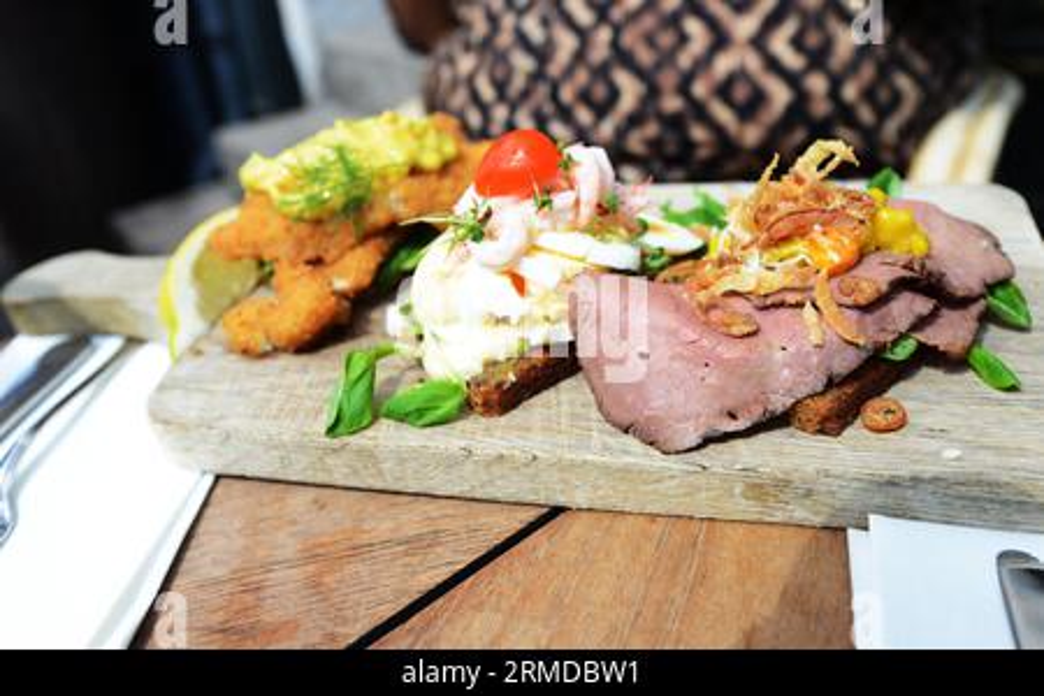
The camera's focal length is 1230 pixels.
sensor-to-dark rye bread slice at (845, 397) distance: 35.1 cm
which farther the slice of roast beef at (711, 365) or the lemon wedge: The lemon wedge
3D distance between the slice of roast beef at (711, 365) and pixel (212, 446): 16.0 cm
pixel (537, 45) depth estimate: 56.3 cm
